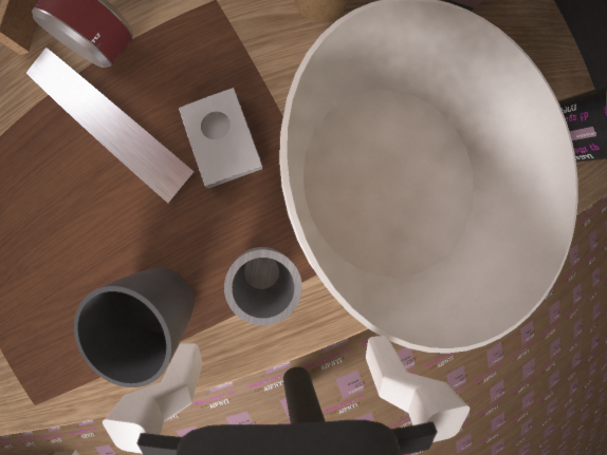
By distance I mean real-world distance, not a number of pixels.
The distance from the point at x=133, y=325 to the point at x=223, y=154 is 14 cm.
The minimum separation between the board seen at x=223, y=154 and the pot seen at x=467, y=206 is 2 cm.
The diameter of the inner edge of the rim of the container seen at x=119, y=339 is 5 cm.
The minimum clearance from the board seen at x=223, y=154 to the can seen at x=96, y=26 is 7 cm.
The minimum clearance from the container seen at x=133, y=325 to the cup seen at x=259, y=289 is 3 cm.
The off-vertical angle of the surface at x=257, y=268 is 90 deg.
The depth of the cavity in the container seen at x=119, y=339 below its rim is 8 cm.
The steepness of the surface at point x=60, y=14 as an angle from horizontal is 20 deg.
